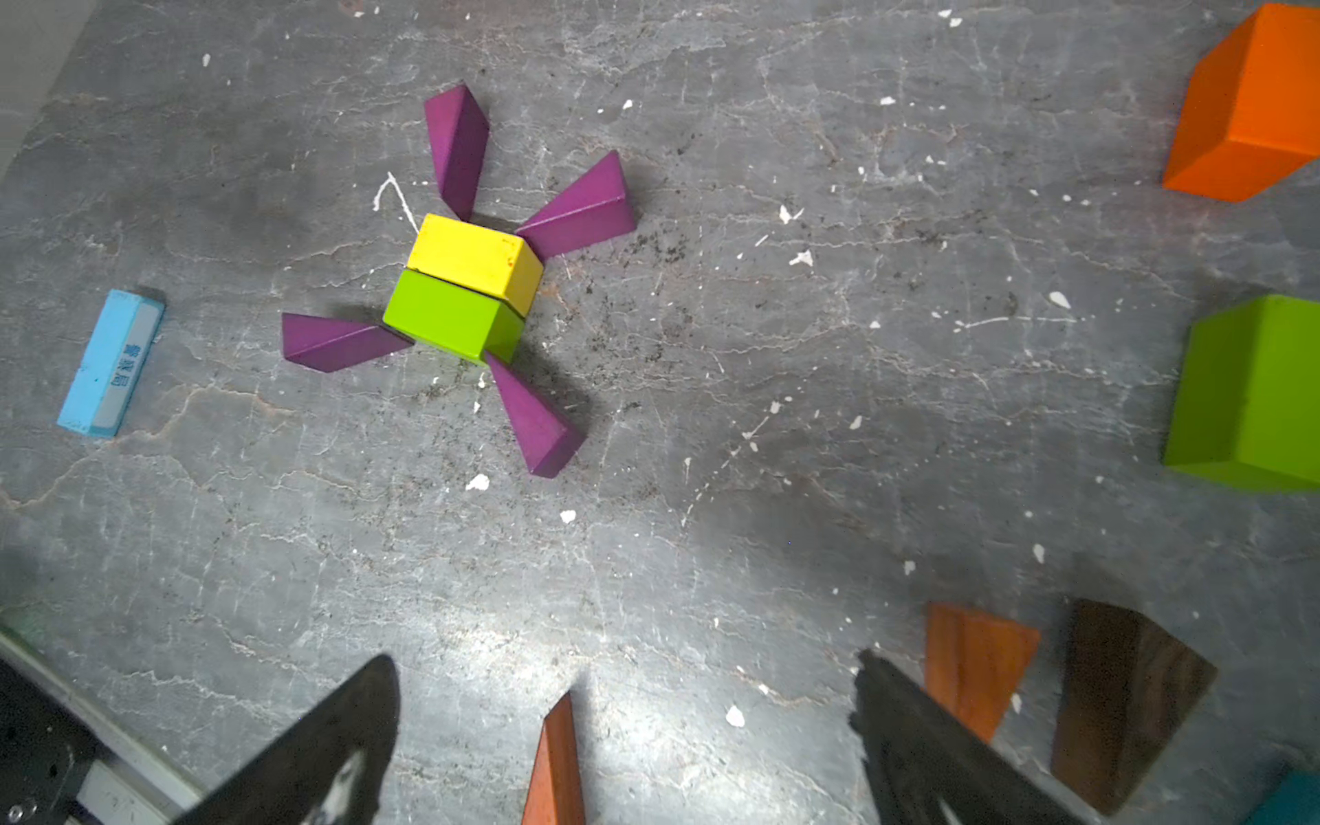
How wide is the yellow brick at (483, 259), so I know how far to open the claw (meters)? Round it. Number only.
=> 0.03
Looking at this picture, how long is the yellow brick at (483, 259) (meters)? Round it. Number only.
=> 0.07
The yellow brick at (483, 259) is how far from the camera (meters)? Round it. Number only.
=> 0.23
